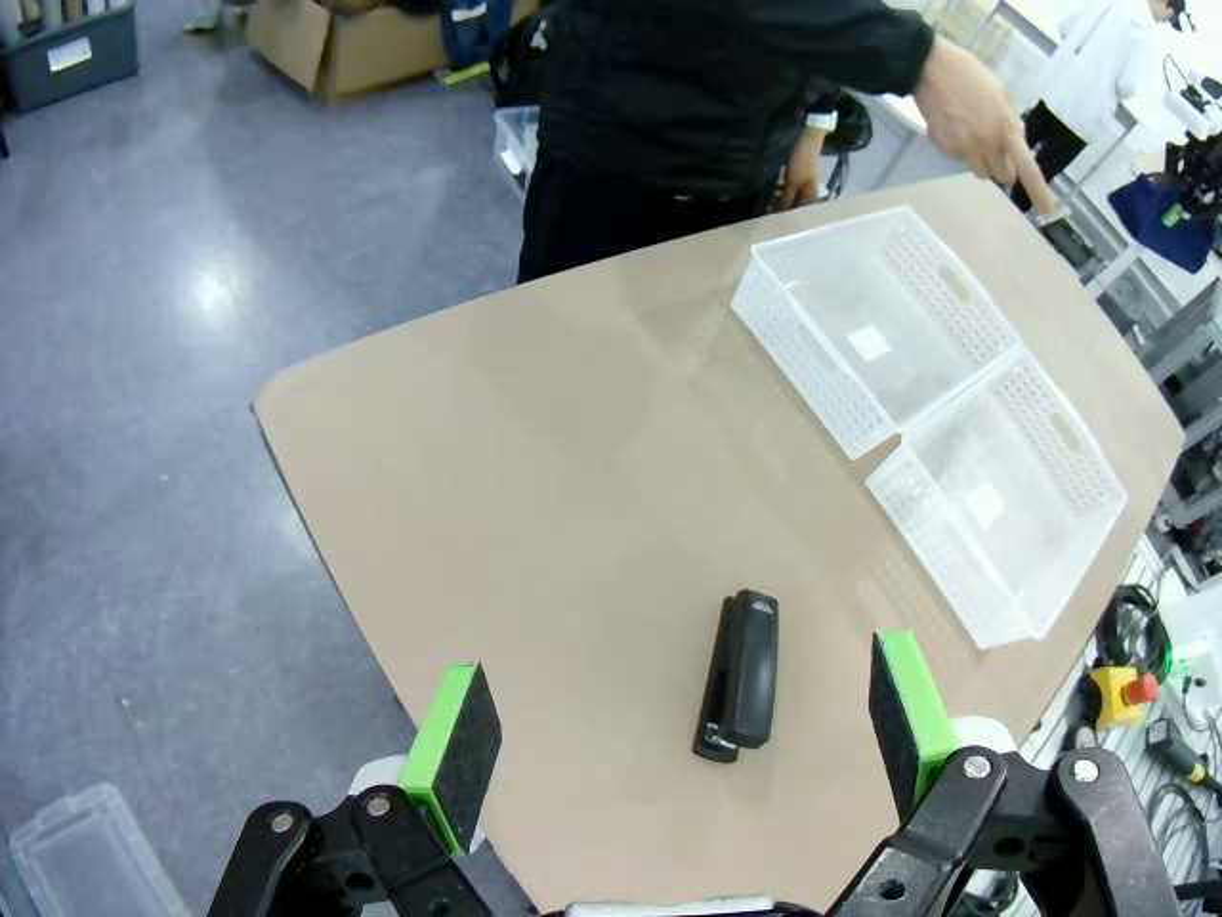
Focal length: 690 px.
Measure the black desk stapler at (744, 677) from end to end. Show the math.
Real span ≈ 12.0 cm
Endpoints: (726, 762), (762, 595)
Span in the image = √((762 - 726)² + (762 - 595)²) = 171 px
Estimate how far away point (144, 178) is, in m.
1.575
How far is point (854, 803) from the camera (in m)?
0.462
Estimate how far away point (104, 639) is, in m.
1.054
